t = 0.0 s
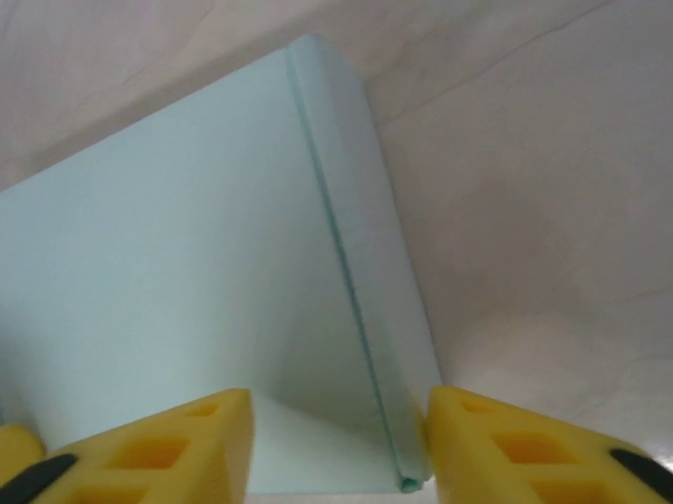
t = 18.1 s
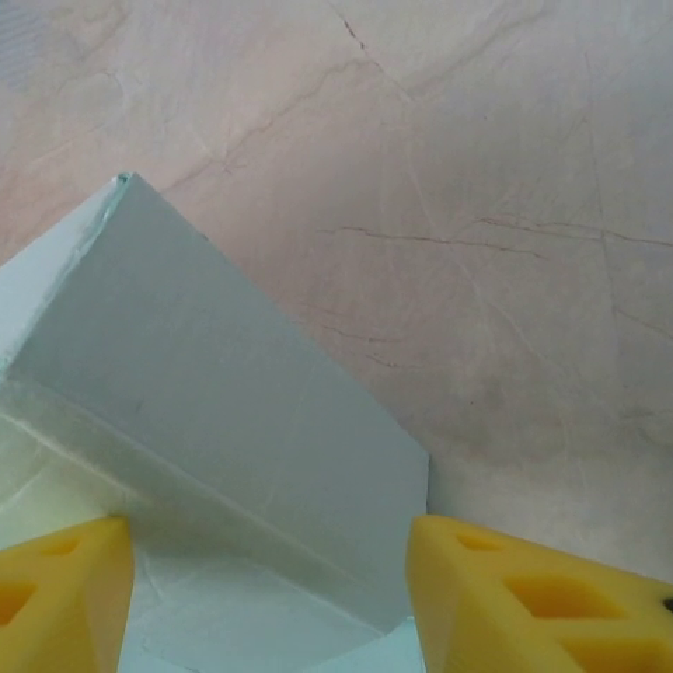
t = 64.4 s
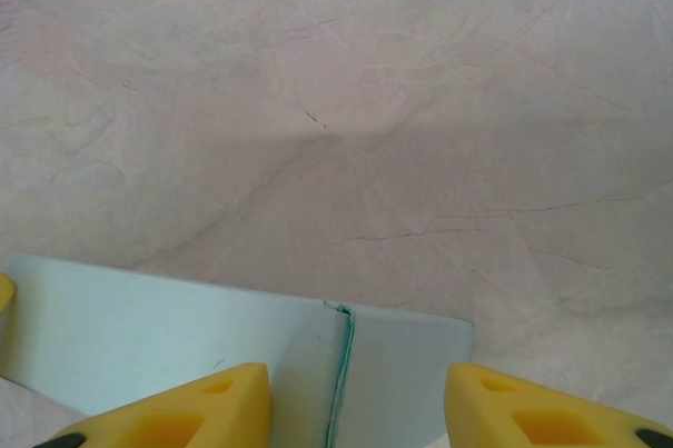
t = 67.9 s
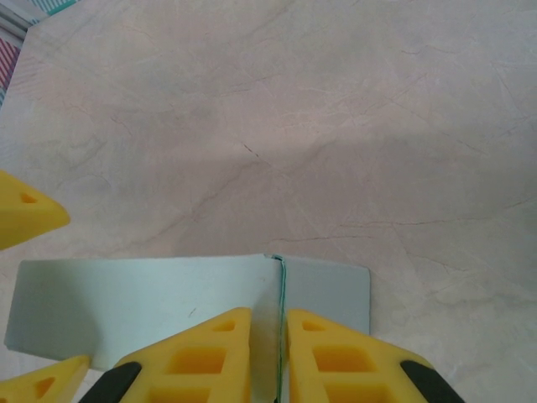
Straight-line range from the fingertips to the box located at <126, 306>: 57 mm.
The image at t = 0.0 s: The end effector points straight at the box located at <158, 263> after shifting 49 mm to the left and 20 mm up.
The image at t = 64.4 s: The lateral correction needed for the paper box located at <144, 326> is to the left.
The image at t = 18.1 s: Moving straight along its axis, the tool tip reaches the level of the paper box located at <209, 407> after 9 mm.
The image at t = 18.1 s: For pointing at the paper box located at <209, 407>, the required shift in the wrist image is up.
